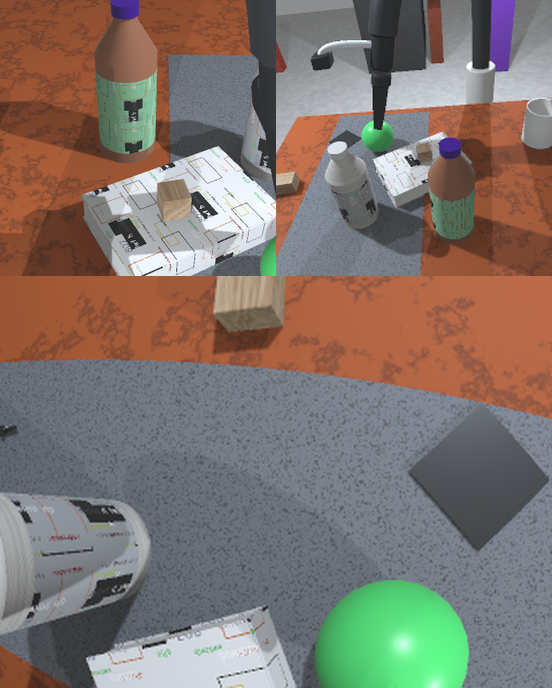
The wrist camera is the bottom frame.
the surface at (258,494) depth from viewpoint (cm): 23.3
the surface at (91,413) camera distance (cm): 27.1
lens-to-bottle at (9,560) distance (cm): 13.9
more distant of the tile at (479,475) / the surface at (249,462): surface at (249,462)
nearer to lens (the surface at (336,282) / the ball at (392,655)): ball at (392,655)
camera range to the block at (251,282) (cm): 21.7
